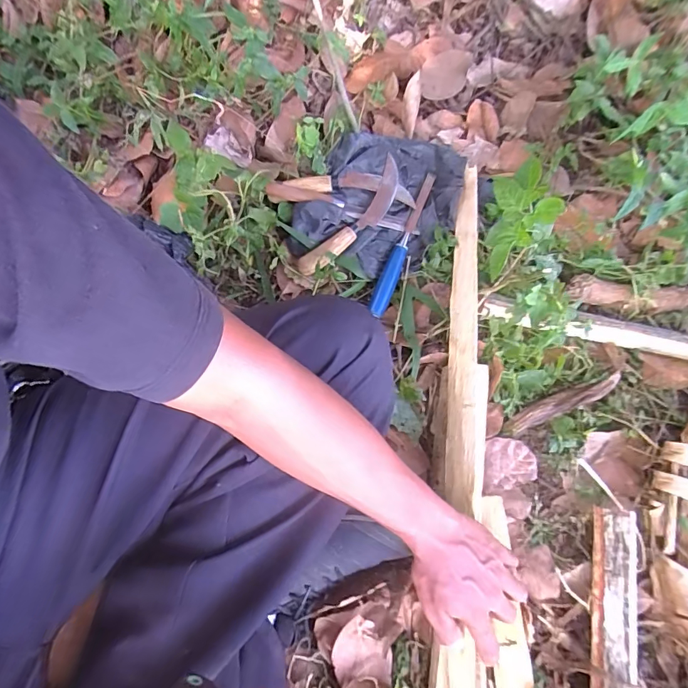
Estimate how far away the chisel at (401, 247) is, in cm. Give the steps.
Opposite edges: (431, 174), (373, 315)
Actual size: about 21.4 cm
Apparent size = sqrt((431 - 373)^2 + (315 - 174)^2) = 152 px
Focal length: about 430 px
Distance from the camera = focal length * actual size / apparent size = 430 * 21.4 / 152 = 60.5 cm
